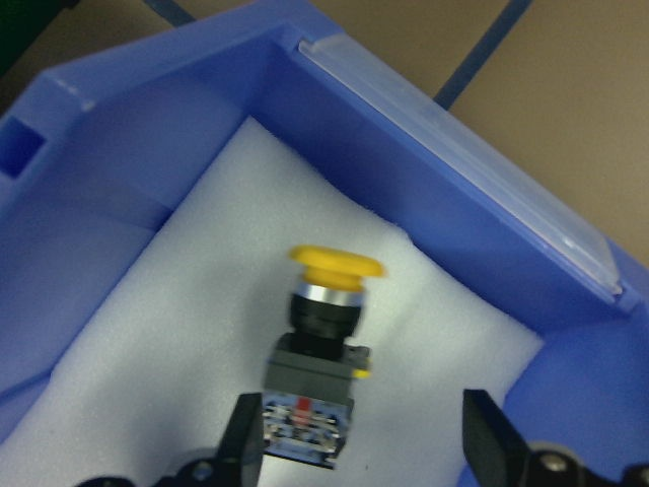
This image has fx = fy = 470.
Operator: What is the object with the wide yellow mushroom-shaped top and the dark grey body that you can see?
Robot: It is an industrial push-button switch.
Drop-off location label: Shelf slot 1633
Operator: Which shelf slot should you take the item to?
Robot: Shelf slot 1633
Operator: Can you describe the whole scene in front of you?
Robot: I'm looking down into a blue plastic bin with a sheet of white padding along its bottom. A push-button switch with a yellow cap lies on the padding, and the dark fingers of my gripper show at the lower edge of the view. Outside the bin there is a tan surface with dark lines and a bit of something green in the corner.
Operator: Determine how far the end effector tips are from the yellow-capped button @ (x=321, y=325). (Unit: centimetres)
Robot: 3
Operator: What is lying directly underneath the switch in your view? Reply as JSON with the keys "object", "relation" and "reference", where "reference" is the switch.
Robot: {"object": "white padding", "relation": "under", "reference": "switch"}
